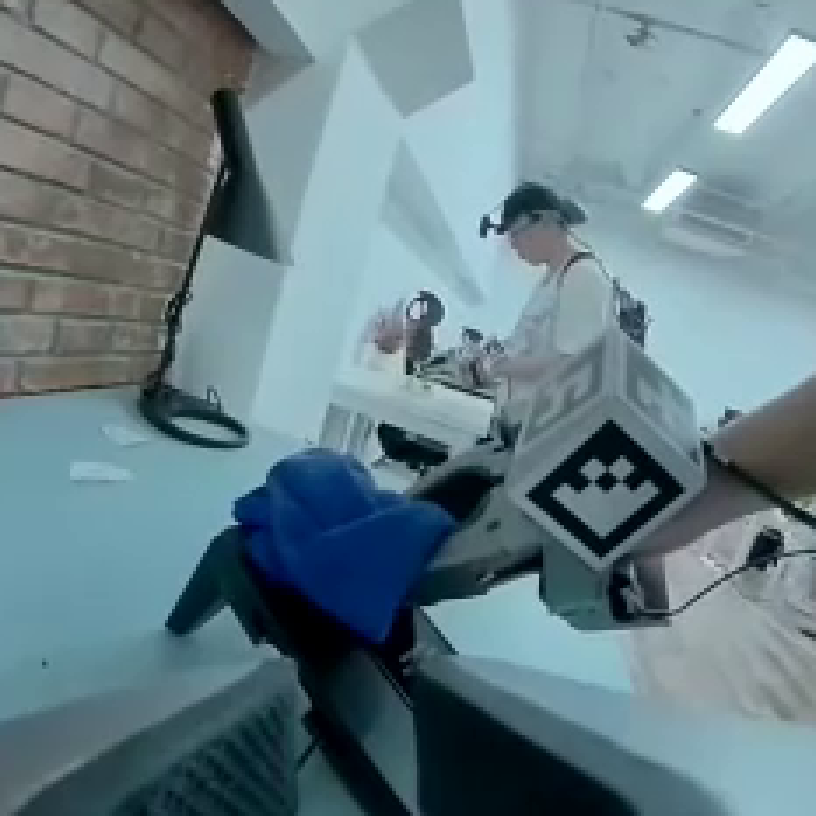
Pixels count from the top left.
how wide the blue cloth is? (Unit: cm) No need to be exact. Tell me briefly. Looks like 11 cm.
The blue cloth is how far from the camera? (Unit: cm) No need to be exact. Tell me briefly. I'd estimate 29 cm.
